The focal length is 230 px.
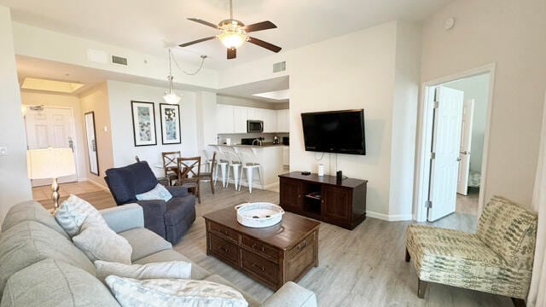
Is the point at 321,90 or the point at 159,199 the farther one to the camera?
the point at 321,90

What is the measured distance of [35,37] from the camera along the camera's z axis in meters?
3.51

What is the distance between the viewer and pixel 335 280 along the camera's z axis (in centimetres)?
224

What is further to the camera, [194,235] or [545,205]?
[194,235]

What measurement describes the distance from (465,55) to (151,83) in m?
5.69

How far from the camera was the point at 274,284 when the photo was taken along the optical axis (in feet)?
6.77

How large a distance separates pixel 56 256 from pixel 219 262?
1.71m

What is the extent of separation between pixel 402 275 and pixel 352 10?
323cm

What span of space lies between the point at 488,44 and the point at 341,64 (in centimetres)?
185

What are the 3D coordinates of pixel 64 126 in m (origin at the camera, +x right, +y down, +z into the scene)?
(-5.77, -0.74, 6.41)

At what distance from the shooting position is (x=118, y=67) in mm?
4348

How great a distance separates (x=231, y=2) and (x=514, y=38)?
2.96m

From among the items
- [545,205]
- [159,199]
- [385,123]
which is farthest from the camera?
[385,123]

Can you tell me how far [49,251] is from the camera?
1.07m

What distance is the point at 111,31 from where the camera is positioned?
3.68 metres

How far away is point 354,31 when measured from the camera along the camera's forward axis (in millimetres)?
3707

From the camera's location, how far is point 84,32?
3707mm

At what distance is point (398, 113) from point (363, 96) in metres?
0.58

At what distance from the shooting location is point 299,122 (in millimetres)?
4504

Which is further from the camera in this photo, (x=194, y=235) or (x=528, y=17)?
(x=194, y=235)

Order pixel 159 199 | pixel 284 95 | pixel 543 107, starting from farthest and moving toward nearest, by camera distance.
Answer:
pixel 284 95, pixel 159 199, pixel 543 107

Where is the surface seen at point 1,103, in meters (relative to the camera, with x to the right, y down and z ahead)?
(-3.51, -0.65, 3.00)

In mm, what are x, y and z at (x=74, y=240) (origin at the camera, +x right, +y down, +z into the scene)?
(-1246, 549, 1457)
